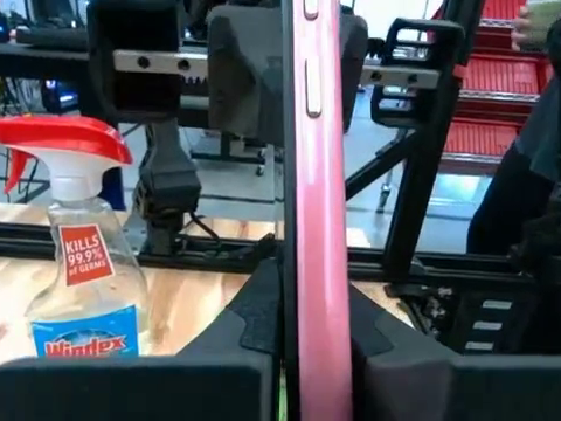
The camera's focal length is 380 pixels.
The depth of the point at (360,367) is 0.066 m.
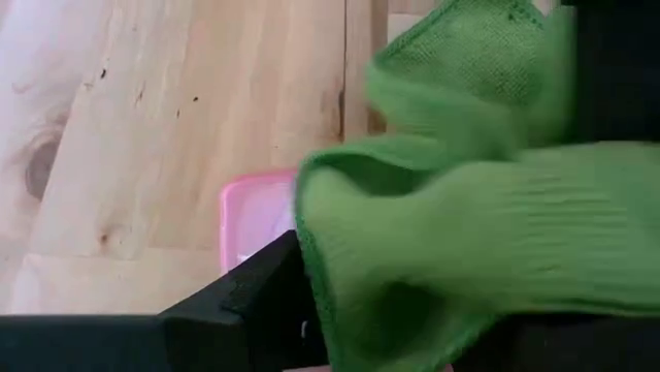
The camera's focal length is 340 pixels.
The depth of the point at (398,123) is 0.103 m.
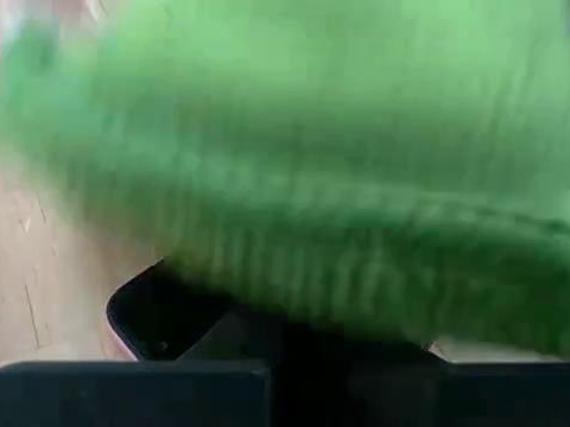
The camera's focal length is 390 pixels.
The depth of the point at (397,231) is 0.074 m.
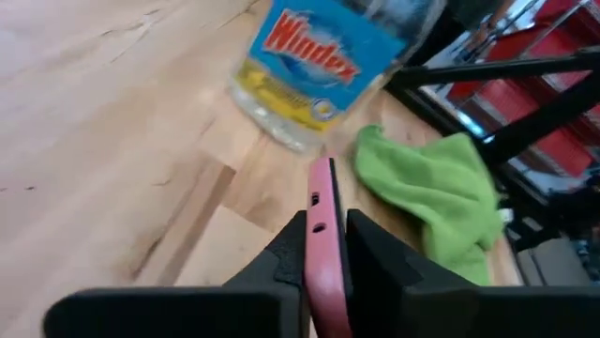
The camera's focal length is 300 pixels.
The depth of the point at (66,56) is 0.185 m.
